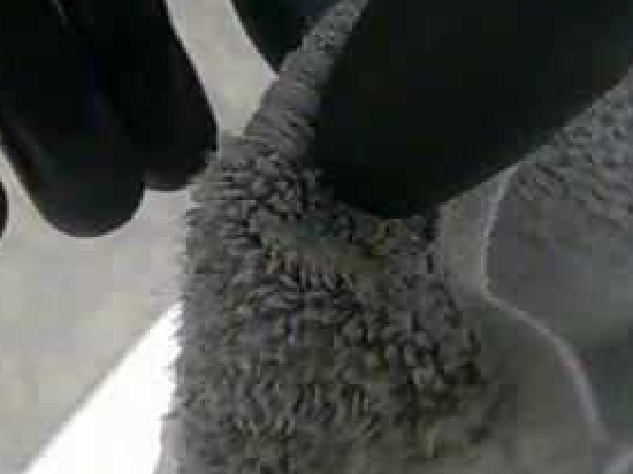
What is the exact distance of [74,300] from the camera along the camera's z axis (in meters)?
0.632

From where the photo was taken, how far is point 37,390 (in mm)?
620

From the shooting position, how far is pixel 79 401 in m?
0.633

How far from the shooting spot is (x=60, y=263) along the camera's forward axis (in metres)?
0.627

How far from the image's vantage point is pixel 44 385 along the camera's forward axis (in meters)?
0.622

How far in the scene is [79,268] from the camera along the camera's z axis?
2.077 feet

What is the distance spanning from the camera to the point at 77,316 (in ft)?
2.076

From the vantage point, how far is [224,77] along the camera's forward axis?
68.3 centimetres
